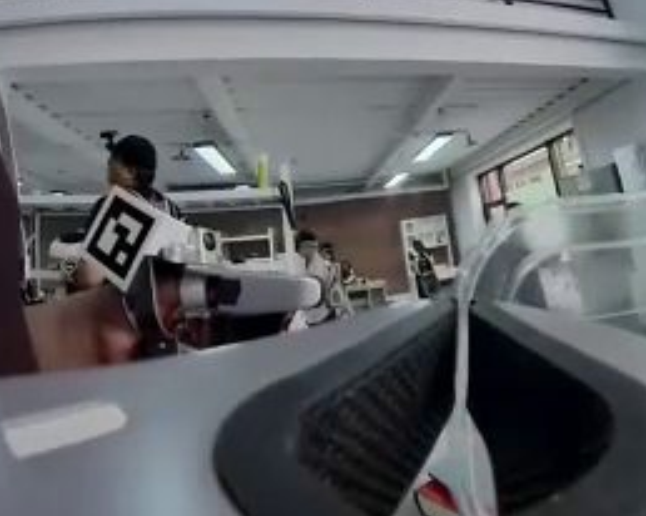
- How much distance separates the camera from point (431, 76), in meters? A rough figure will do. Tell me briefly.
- Relative to the camera, point (431, 76) sits at a depth of 2.92m.
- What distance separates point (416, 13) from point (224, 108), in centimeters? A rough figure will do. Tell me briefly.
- Point (416, 13) and point (224, 108) sit about 190cm from each other.
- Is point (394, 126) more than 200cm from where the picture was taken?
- Yes.
